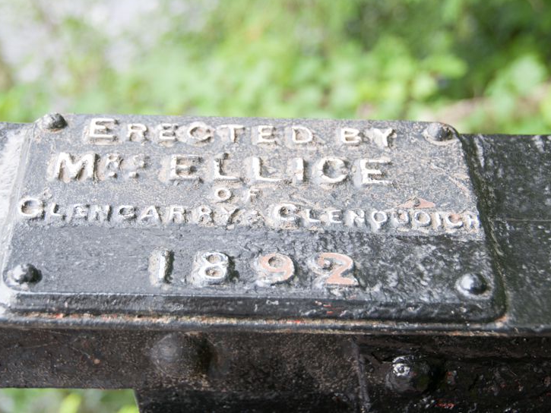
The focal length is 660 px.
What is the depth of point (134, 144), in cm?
33.1
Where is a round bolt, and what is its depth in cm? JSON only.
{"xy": [179, 355], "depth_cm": 29.9}
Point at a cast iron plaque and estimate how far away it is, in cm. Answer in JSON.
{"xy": [248, 222], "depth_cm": 29.8}
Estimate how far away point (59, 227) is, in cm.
29.3
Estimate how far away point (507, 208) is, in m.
0.312
